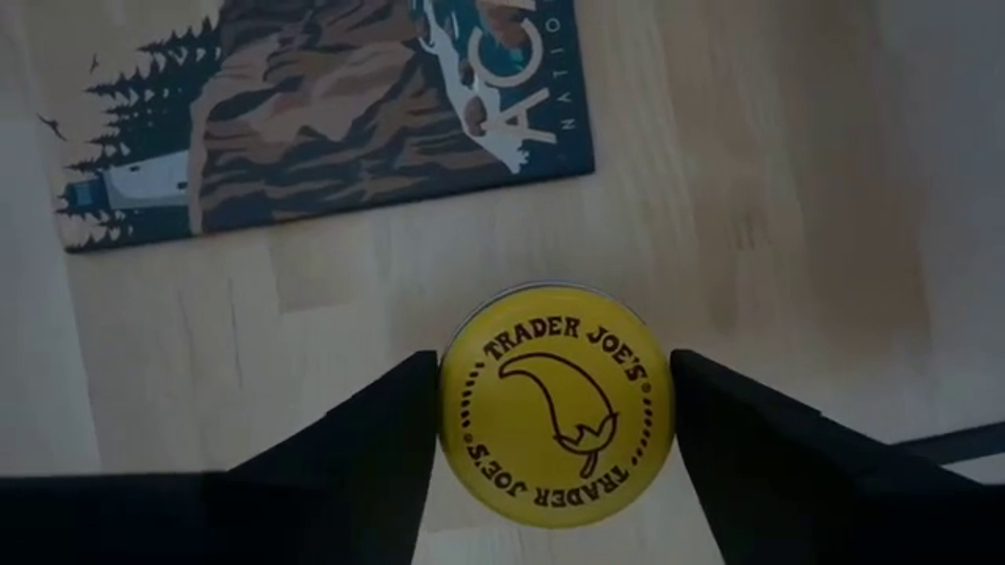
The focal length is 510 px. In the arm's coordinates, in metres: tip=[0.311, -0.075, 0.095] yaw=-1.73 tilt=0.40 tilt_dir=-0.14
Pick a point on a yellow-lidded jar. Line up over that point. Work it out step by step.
Yellow-lidded jar: pixel (556, 404)
Spot straight below the gripper: (555, 371)
Gap right in the image ≈ 0.000 m
Gap up in the image ≈ -0.005 m
Image right, in the arm's axes = (cos(yaw), sin(yaw)) = (cos(-1.73), sin(-1.73)) = (-0.159, -0.987)
Image up, in the arm's axes = (-sin(yaw), cos(yaw)) = (0.987, -0.159)
Move = gap right × image right + gap up × image up = 0.000 × (-0.159, -0.987) + (-0.005) × (0.987, -0.159) = (-0.005, 0.001) m
Target = tip + move = (0.311, -0.075) + (-0.005, 0.001) = (0.306, -0.074) m
Distance to move = √((-0.005)² + 0.001²) = 0.005 m
Already lined up (within 0.02 m)? 0.005 < 0.02, so yes
